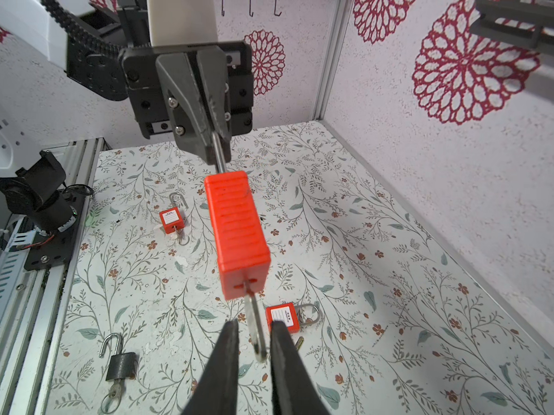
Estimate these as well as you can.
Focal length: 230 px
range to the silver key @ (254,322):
92 millimeters
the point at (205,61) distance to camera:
158 millimeters
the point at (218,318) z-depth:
374 millimeters
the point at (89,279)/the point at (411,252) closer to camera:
The point at (89,279)
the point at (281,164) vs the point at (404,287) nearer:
The point at (404,287)
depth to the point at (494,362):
390 millimeters
